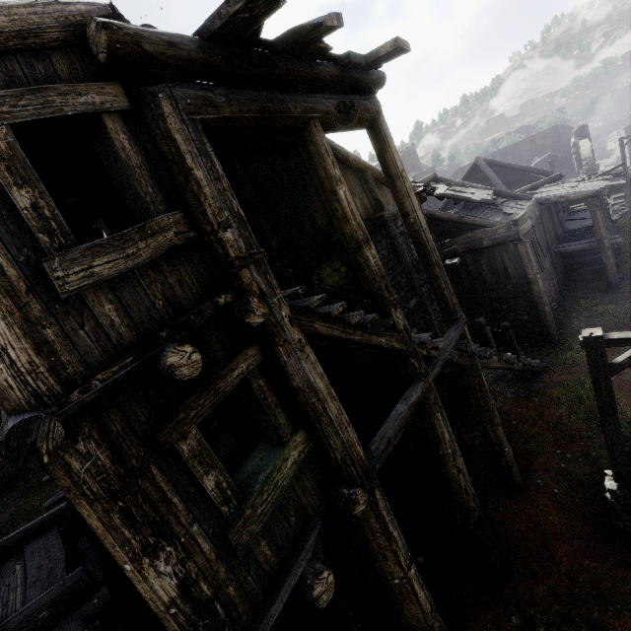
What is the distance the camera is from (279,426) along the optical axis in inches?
145

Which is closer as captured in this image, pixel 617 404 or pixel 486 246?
pixel 617 404

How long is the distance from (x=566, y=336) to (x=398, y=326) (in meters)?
12.4

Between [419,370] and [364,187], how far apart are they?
6157mm

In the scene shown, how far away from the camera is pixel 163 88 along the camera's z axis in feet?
10.2

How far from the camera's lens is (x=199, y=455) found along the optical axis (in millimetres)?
2988

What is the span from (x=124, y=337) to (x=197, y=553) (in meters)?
2.07

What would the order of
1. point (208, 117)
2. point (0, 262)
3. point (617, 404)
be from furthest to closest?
point (617, 404) → point (208, 117) → point (0, 262)

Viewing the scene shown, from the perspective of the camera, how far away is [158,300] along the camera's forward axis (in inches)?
120

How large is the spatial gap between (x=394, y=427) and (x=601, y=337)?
407cm

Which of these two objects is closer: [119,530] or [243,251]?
[119,530]

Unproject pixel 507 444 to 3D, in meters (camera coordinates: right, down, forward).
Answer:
(4.92, 3.30, 8.09)

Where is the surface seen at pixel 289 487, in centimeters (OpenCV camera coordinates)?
(-31, 202, 371)

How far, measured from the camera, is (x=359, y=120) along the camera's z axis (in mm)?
5668

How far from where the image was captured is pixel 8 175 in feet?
7.76

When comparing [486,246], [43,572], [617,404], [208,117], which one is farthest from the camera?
[486,246]

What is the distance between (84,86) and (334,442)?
4445mm

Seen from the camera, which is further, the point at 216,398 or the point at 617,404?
the point at 617,404

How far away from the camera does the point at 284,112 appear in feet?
13.8

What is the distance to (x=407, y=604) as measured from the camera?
4.54 meters

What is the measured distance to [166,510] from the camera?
2.78 metres

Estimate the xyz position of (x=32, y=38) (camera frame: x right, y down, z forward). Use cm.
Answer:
(-231, -225, 257)

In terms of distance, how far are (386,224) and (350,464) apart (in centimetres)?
776
